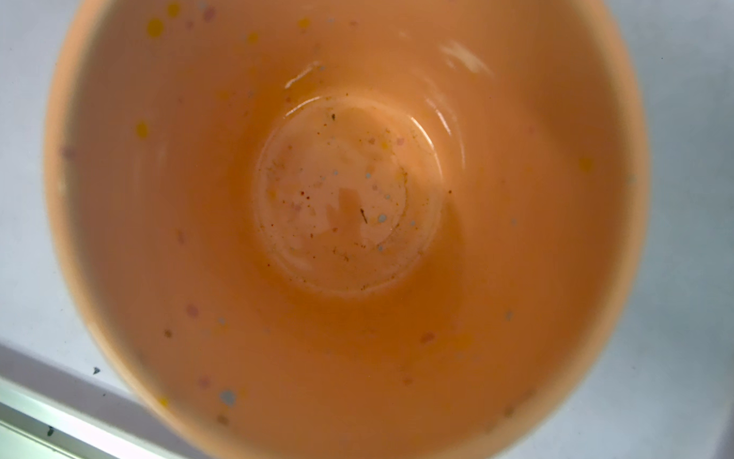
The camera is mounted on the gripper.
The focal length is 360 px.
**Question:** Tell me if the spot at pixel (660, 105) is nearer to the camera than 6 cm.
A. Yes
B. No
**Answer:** B.

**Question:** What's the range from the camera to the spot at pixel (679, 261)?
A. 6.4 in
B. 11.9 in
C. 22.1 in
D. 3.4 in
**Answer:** A.

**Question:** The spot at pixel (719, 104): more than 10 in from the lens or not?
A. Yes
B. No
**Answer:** B.

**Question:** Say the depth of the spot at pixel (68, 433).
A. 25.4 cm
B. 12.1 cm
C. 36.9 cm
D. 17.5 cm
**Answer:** D.

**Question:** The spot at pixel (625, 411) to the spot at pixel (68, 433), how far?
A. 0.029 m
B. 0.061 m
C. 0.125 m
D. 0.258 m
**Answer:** D.

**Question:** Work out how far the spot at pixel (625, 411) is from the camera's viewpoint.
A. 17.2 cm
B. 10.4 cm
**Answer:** A.

